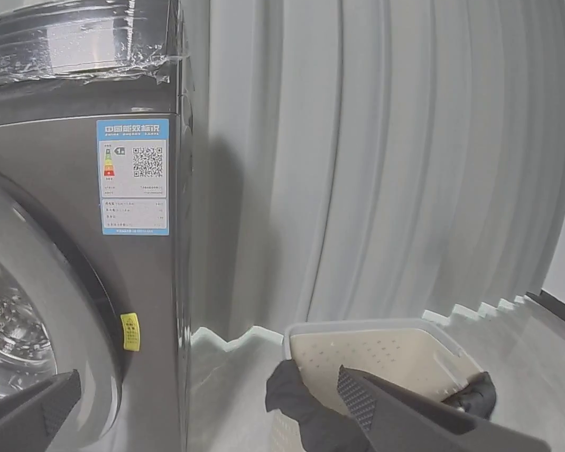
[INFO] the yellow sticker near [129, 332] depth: 0.266 m
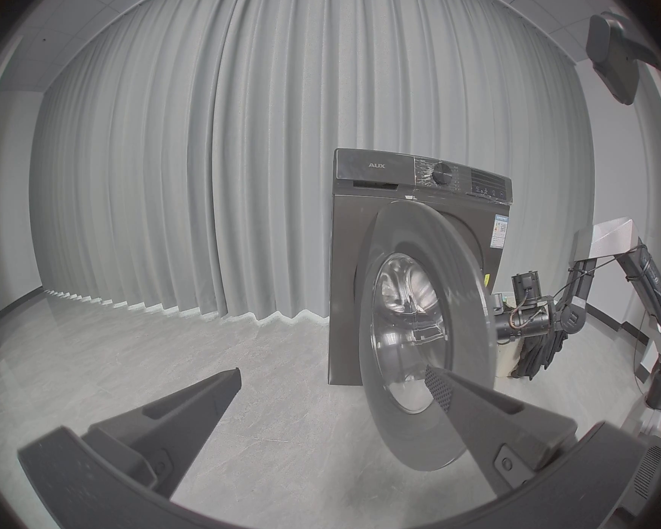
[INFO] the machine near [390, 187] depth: 0.501 m
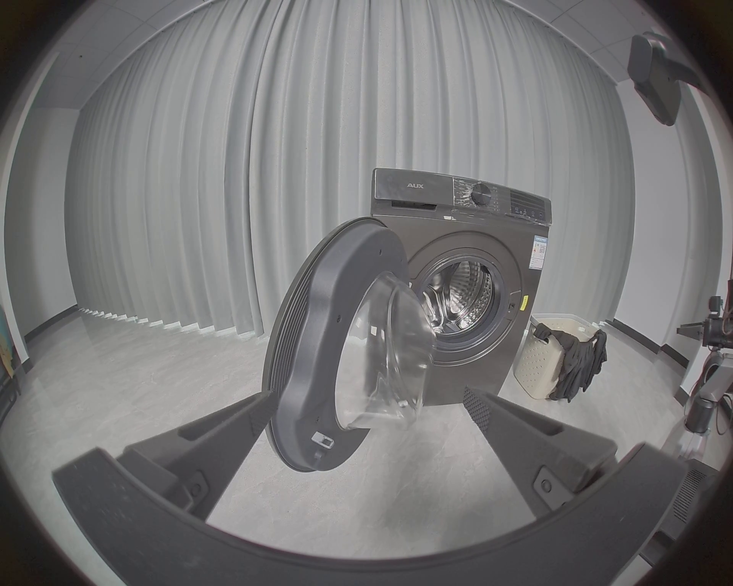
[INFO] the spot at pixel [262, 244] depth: 1.001 m
